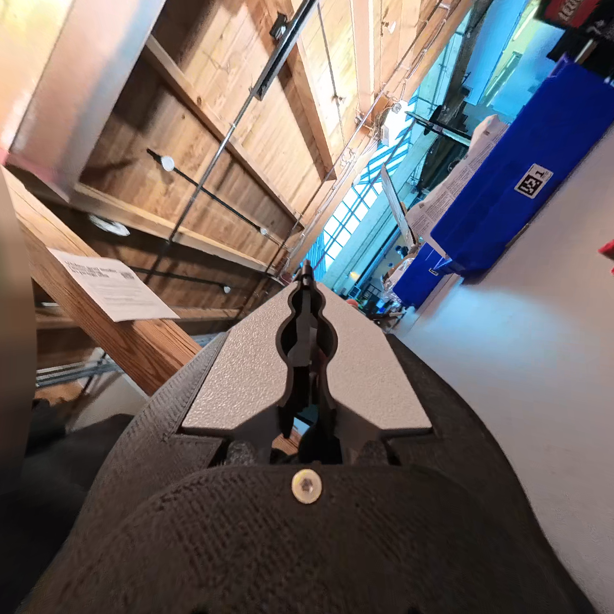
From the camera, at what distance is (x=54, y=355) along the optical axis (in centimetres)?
299.9

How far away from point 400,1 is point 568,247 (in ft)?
21.294

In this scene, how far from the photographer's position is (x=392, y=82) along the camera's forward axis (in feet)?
16.309

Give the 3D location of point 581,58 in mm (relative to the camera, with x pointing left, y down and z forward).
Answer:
(-1373, -1242, 1288)

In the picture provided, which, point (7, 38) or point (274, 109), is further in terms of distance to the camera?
point (274, 109)

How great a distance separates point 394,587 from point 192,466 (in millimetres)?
42

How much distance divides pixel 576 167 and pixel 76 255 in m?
1.456

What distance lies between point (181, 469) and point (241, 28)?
372.9 centimetres

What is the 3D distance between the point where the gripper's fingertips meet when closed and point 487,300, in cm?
27.1

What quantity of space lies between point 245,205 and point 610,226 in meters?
4.392

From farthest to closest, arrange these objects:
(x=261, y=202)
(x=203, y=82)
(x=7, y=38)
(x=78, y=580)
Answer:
1. (x=261, y=202)
2. (x=203, y=82)
3. (x=7, y=38)
4. (x=78, y=580)

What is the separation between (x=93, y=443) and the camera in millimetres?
306

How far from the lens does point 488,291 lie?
33.1 centimetres

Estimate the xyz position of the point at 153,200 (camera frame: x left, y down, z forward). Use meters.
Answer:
(1.692, -1.168, 2.837)

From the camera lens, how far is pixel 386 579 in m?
0.039

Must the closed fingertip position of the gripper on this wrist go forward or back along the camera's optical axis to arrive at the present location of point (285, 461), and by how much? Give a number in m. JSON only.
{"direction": "forward", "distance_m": 0.206}

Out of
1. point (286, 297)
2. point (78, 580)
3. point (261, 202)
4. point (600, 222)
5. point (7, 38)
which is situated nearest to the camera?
point (78, 580)

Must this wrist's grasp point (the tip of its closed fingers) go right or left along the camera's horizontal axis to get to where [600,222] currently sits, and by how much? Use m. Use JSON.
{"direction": "right", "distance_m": 0.231}

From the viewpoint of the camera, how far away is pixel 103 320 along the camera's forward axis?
91.8 centimetres

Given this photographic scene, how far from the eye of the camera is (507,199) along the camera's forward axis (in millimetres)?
377

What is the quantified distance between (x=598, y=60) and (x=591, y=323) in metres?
2.359

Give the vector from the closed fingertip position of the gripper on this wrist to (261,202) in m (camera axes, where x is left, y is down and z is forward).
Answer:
(0.771, -1.770, 4.236)

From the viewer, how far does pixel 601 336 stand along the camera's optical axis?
12.9 cm

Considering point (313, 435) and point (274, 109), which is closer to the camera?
point (313, 435)

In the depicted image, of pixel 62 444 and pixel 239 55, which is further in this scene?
pixel 239 55

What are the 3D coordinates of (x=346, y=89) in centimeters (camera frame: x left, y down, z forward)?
(-67.0, -371.8, 440.8)

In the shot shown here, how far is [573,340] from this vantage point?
5.65 inches
